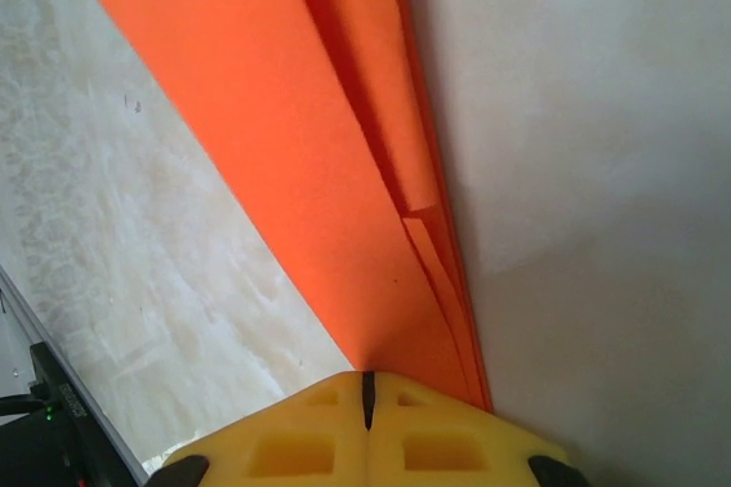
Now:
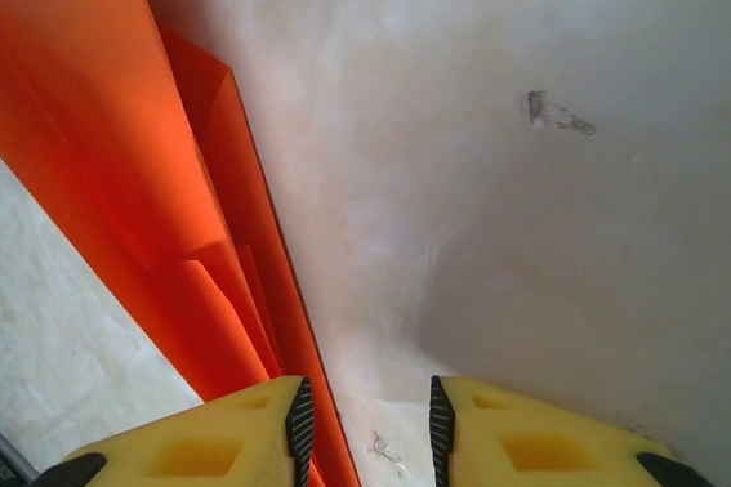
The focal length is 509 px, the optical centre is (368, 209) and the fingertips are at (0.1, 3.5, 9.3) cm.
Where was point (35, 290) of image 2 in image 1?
[104, 234]
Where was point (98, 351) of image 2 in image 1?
[166, 311]
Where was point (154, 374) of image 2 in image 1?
[229, 354]
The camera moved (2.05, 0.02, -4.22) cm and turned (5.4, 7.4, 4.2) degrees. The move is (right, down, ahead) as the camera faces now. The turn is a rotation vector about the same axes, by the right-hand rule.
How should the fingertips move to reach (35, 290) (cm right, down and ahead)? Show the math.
Match in image 1: (104, 234)
Lens distortion: small, but the parallax is too slight for a reliable depth
Depth: about 23.7 cm
Right of the camera: about -15.7 cm
Down from the camera: about 3.8 cm
Offset = (right, down, depth) - fingertips = (-15.7, 3.8, 23.7) - (0.1, 3.5, 9.3) = (-15.8, 0.3, 14.4) cm
Would closing now pinch that exact spot? no
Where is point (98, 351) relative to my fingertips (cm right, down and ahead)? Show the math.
Match in image 1: (166, 311)
Lens distortion: small
Without the rotation = (166, 311) rotated by (-5.4, -7.4, -4.2) degrees = (90, 389)
Disparity in y = 389 - 351 = 38 px
Pixels from centre = 389 - 209 = 180 px
Depth = (focal length * move down - pixels from centre * move ahead) / disparity = (509 * 0.02 - 180 * (-4.22)) / 38 = (10.18 - (-759.6)) / 38 = 769.78 / 38 = 20.3 cm
Right of the camera = (x - centre x) * depth / focal length = (98 - 368) * 20.3 / 509 = -10.8 cm
Down from the camera = (y - centre y) * depth / focal length = (351 - 209) * 20.3 / 509 = 5.7 cm
Offset = (right, down, depth) - fingertips = (-10.8, 5.7, 20.3) - (0.1, 3.5, 9.3) = (-10.9, 2.2, 11.0) cm
Would closing now pinch that exact spot? no
